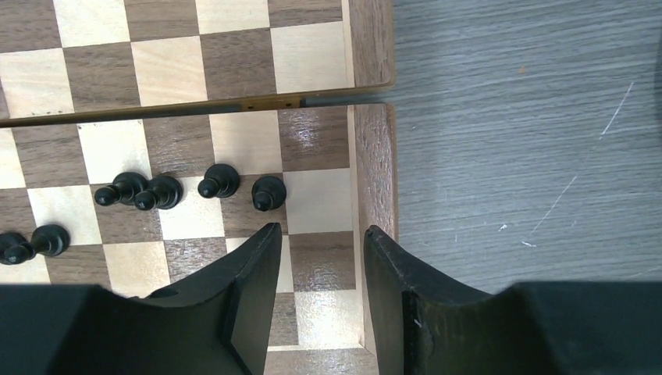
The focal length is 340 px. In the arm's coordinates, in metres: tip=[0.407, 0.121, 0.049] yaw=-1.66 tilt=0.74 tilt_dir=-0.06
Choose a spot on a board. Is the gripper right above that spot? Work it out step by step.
Board: at (325, 148)
Where the gripper would land: (321, 227)
Gap right in the image ≈ 0.002 m
Gap up in the image ≈ 0.036 m
Image right, in the arm's axes = (cos(yaw), sin(yaw)) = (cos(-1.66), sin(-1.66)) = (-0.089, -0.996)
Image up, in the arm's axes = (-sin(yaw), cos(yaw)) = (0.996, -0.089)
Move = gap right × image right + gap up × image up = 0.002 × (-0.089, -0.996) + 0.036 × (0.996, -0.089) = (0.036, -0.005) m
Goal = tip + move = (0.407, 0.121) + (0.036, -0.005) = (0.443, 0.116) m
Length of the move = √(0.036² + (-0.005)²) = 0.036 m
Lined up (within 0.02 m)? 0.036 ≥ 0.02, so no
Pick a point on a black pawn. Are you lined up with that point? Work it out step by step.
Black pawn: at (219, 185)
Where the gripper would land: (321, 227)
Gap right in the image ≈ -0.042 m
Gap up in the image ≈ 0.021 m
Image right, in the arm's axes = (cos(yaw), sin(yaw)) = (cos(-1.66), sin(-1.66)) = (-0.089, -0.996)
Image up, in the arm's axes = (-sin(yaw), cos(yaw)) = (0.996, -0.089)
Move = gap right × image right + gap up × image up = -0.042 × (-0.089, -0.996) + 0.021 × (0.996, -0.089) = (0.025, 0.040) m
Goal = tip + move = (0.407, 0.121) + (0.025, 0.040) = (0.432, 0.161) m
Length of the move = √(0.025² + 0.040²) = 0.047 m
Lined up (within 0.02 m)? 0.047 ≥ 0.02, so no
